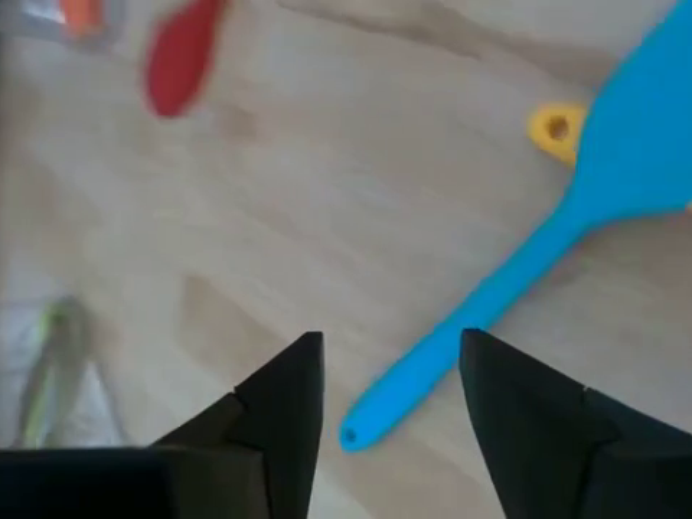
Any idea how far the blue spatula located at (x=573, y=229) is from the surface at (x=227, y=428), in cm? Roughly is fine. 11 cm.
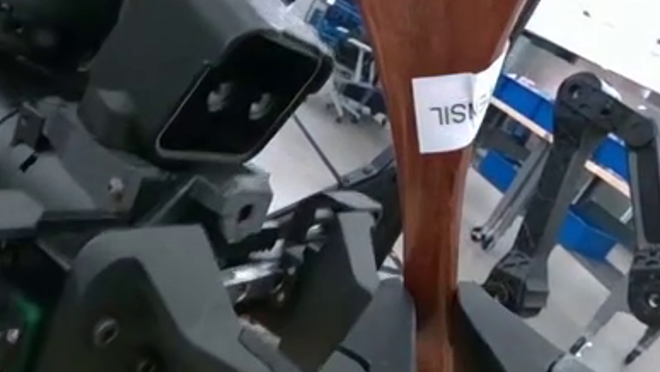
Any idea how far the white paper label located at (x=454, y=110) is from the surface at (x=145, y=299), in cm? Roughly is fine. 7 cm.
